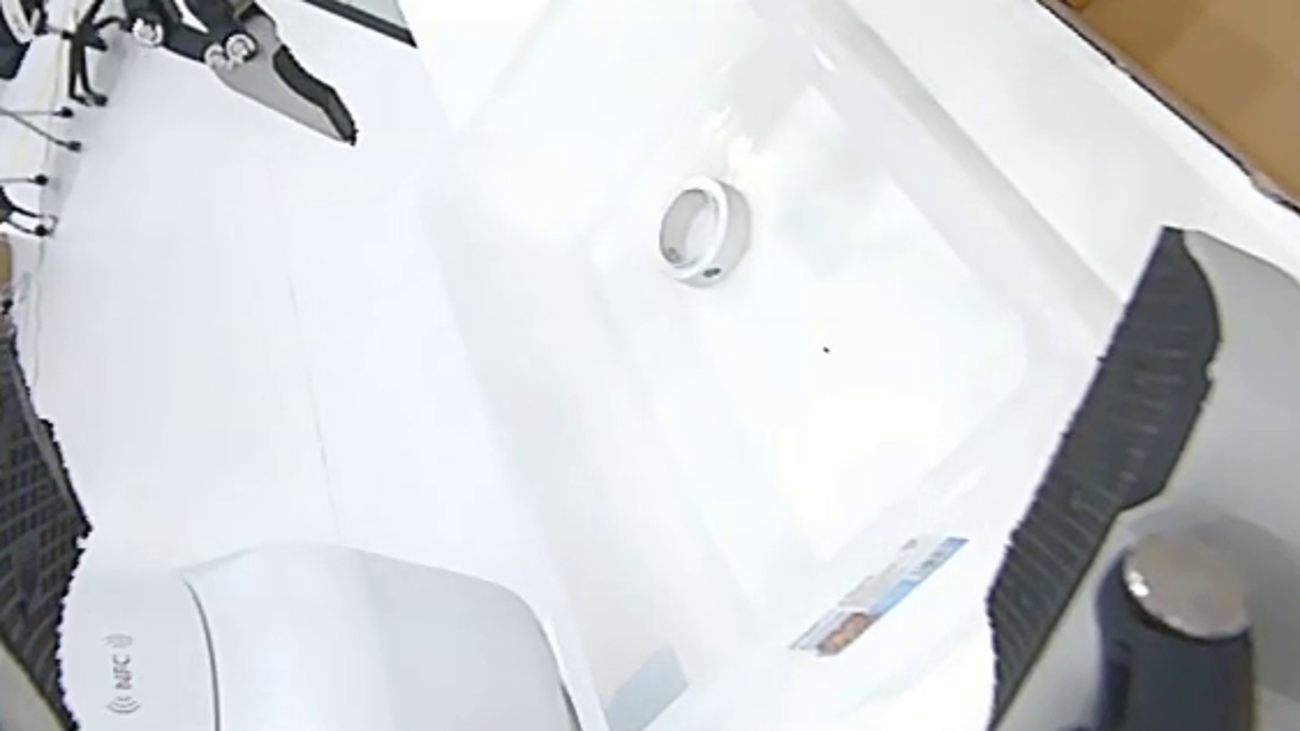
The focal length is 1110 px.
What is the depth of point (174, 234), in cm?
390.6
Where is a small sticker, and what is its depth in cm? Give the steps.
Pixel: (870, 600)
Opposite edges: (814, 651), (947, 536)
Apparent span = √((947 - 814)² + (651 - 536)²) = 176 px
True span ≈ 5.6 cm
Distance = focal length × true span / apparent span = 1110 × 5.6 / 176 = 35.3 cm
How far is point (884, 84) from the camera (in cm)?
45.3
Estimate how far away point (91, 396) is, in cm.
418.4
